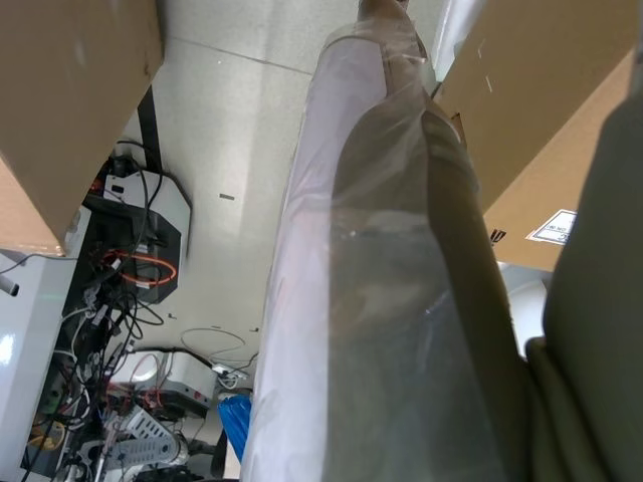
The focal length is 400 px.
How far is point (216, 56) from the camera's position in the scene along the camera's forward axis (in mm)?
785

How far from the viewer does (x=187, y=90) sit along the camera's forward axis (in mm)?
861

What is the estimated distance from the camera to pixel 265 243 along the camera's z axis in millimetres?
1372

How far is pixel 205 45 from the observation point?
30.22 inches

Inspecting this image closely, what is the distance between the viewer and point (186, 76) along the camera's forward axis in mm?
832

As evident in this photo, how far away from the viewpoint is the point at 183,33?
2.461 ft

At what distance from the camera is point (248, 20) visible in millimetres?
719

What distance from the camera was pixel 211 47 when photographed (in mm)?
770
